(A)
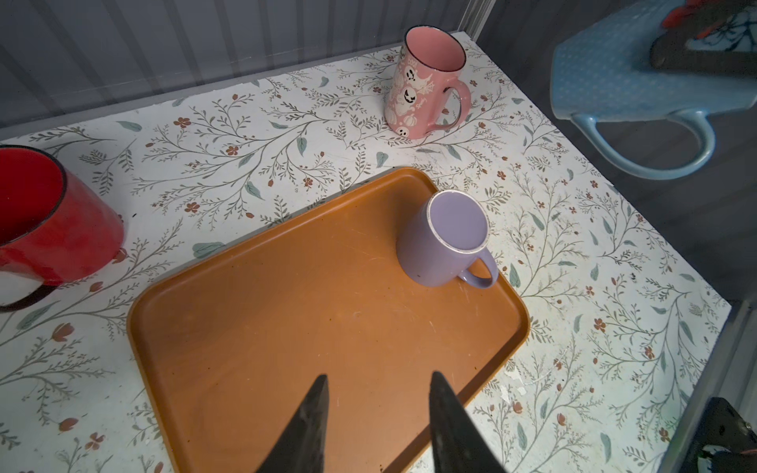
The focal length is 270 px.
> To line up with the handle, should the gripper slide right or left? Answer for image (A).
right
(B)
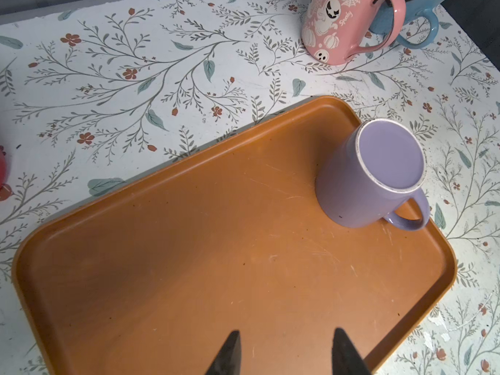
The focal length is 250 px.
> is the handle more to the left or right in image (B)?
right
